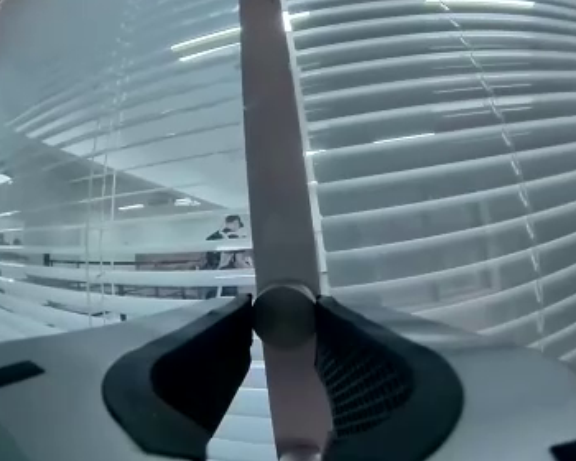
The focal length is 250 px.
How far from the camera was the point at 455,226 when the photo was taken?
0.452 ft

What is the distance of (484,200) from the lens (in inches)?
5.32

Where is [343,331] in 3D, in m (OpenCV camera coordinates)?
(0.021, 0.039, 0.096)

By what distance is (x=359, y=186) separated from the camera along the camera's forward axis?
5.70 inches

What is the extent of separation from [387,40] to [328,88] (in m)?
0.06

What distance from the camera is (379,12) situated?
0.466ft

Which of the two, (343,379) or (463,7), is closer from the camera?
(343,379)

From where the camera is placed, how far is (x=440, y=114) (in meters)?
0.14

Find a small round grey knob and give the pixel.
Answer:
[262, 313]

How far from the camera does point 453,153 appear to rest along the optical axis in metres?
0.14

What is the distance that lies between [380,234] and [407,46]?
13.9 centimetres

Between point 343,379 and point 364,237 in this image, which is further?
point 364,237

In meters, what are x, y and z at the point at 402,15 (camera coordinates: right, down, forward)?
(0.095, -0.164, 0.140)

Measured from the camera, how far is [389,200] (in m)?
0.14

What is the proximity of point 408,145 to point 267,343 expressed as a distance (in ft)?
0.46

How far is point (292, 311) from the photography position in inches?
4.70

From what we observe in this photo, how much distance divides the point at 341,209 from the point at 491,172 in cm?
10.4
